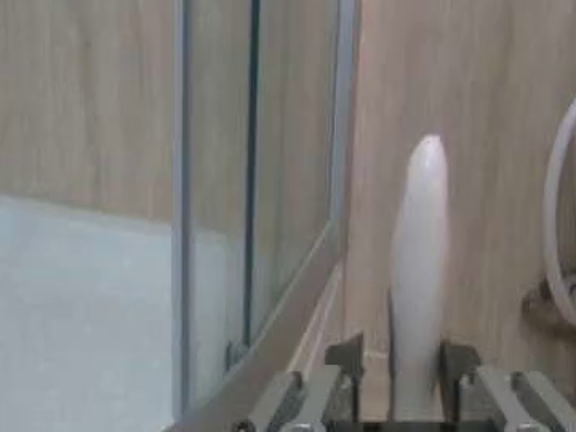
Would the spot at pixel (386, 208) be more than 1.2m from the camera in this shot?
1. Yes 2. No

2.

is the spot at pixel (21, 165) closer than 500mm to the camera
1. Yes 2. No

2.

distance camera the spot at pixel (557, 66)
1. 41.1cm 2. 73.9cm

2.

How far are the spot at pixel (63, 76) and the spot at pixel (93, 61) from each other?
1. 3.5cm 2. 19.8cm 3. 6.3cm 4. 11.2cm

3.

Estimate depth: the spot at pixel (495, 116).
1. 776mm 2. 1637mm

1.

